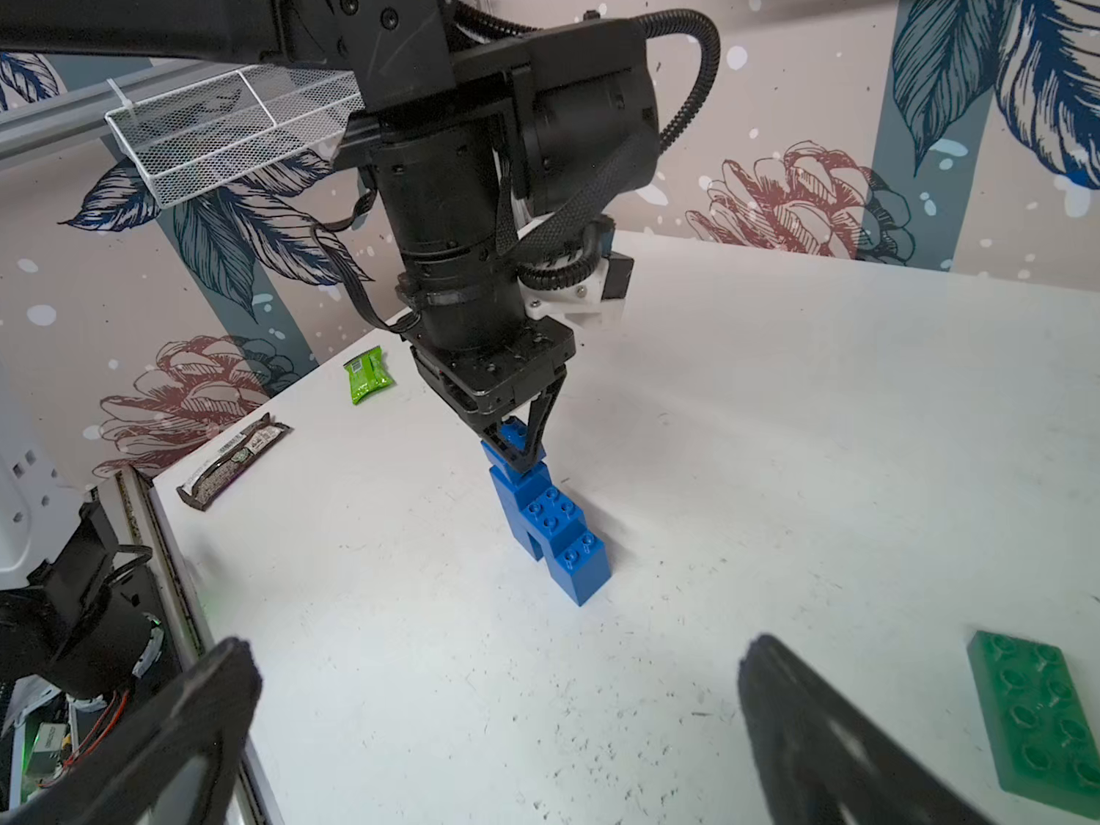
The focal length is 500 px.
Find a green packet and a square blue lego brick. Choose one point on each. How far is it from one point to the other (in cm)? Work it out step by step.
Green packet: pixel (367, 364), depth ≈ 64.7 cm
Square blue lego brick: pixel (582, 566), depth ≈ 33.0 cm
Offset in the image plane ≈ 26.4 cm
Depth offset = 64.7 − 33.0 = 31.7 cm
Distance = √(offset in the image plane² + depth offset²) = √(26.4² + 31.7²) = 41.3 cm
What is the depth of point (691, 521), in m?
0.374
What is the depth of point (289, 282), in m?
0.723
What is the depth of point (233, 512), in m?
0.523
